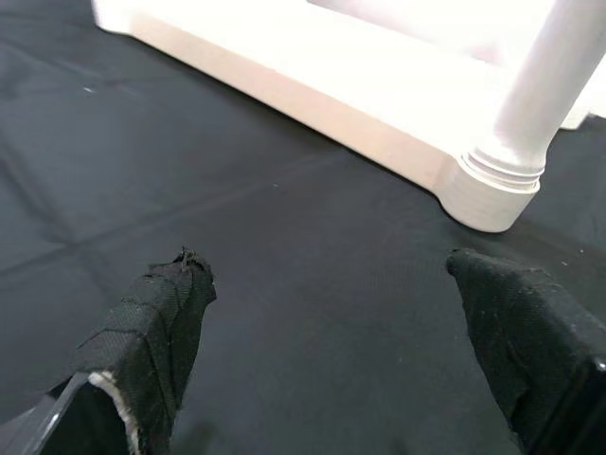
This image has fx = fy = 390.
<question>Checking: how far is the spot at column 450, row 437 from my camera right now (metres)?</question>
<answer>about 0.132 m</answer>
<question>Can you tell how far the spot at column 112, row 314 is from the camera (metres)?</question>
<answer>about 0.065 m</answer>
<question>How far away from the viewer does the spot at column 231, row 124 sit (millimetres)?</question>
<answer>about 291 mm</answer>
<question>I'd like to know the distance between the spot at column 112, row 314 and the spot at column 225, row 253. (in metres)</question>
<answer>about 0.121 m</answer>
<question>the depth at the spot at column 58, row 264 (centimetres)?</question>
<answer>about 16.4 cm</answer>
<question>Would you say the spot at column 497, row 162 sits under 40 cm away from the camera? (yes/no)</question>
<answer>yes</answer>
